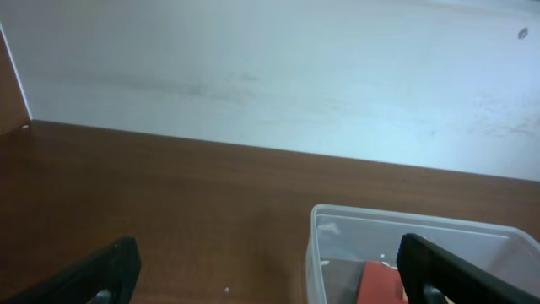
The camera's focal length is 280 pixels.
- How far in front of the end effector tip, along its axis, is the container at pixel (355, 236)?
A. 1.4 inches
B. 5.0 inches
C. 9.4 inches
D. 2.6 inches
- C. 9.4 inches
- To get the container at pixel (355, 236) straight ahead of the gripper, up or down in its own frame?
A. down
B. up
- A. down
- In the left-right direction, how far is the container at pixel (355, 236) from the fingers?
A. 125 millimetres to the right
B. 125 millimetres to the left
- A. 125 millimetres to the right
